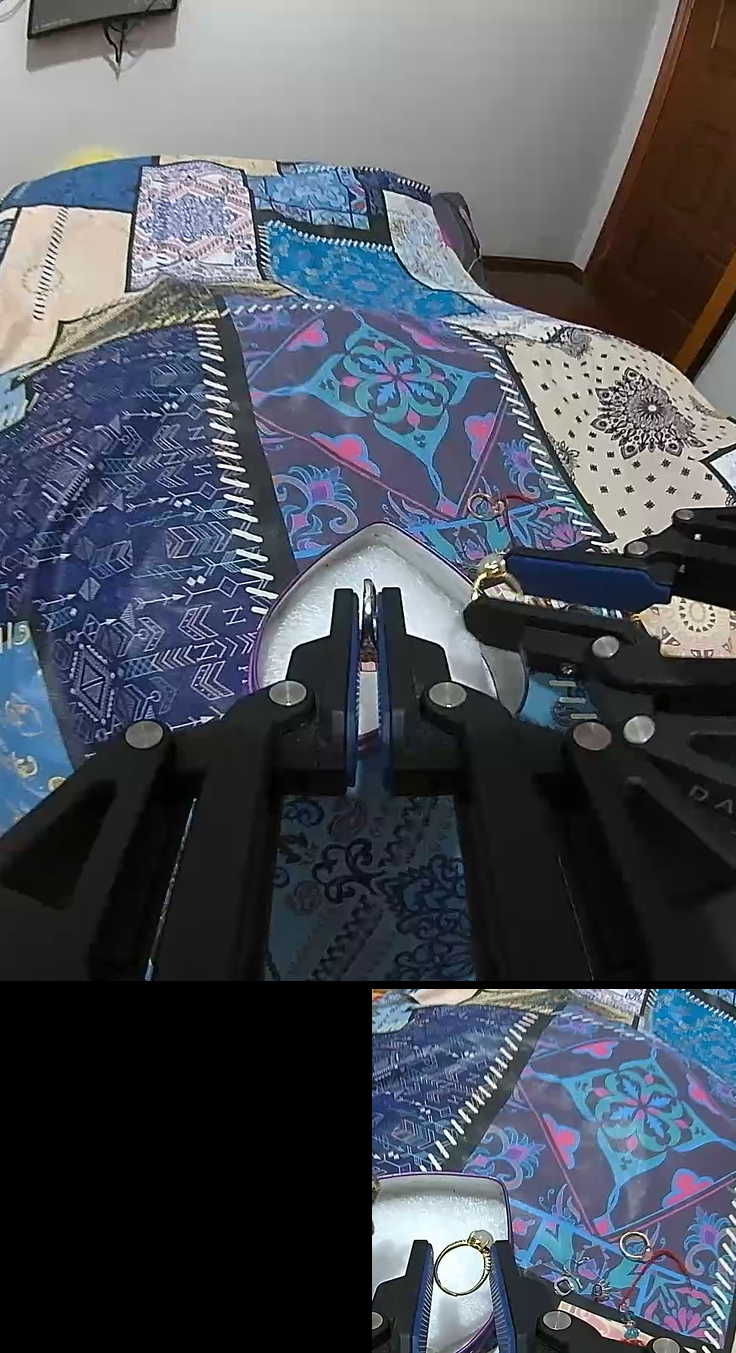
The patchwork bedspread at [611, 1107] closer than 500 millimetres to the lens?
Yes

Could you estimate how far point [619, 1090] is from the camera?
257 millimetres

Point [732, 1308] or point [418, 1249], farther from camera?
Point [732, 1308]

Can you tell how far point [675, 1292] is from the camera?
196 millimetres

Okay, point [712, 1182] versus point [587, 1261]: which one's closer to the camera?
Point [587, 1261]

